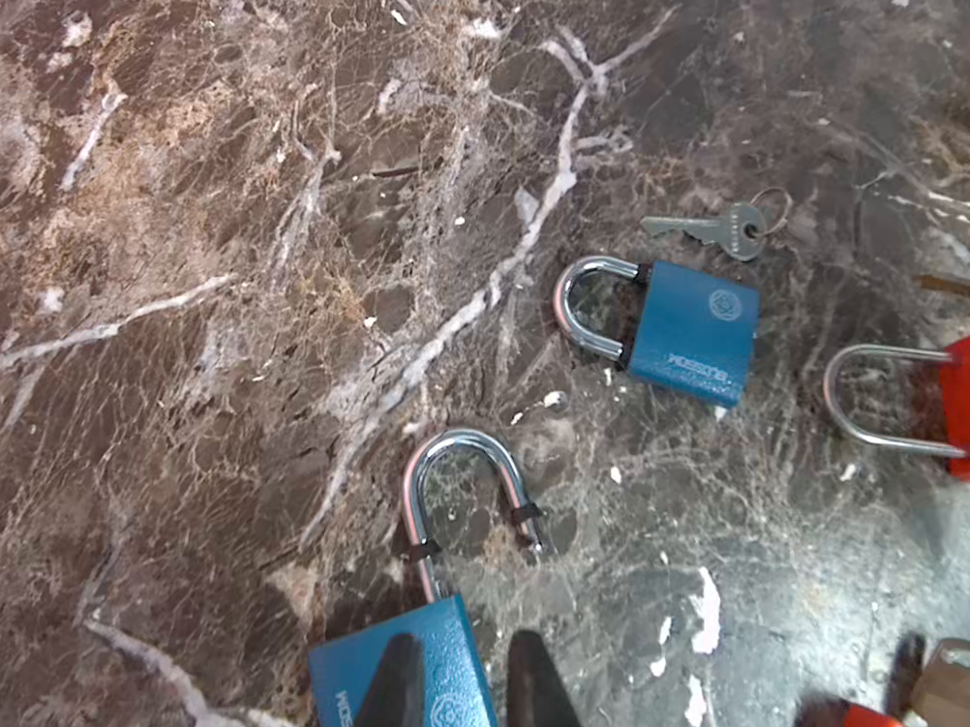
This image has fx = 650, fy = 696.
If someone who confuses left with right were asked to point at the object on the left here, which would they point at, the small key at pixel 727,231 or the shackle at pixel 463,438?

the small key

If the robot collected items in top-down order as shown in the photo, which of the shackle or the small key at pixel 727,231 would be collected earlier?

the small key

To help someone find the blue padlock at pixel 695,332, should I tell them to look right of the shackle in the image?

yes

If the camera swivels sideways, in which direction, right or left, does the blue padlock get centred before it is lost?

right

A graduated filter darkens the photo progressively toward its top edge. Which of the small key at pixel 727,231 or the shackle gets darkened more?

the small key

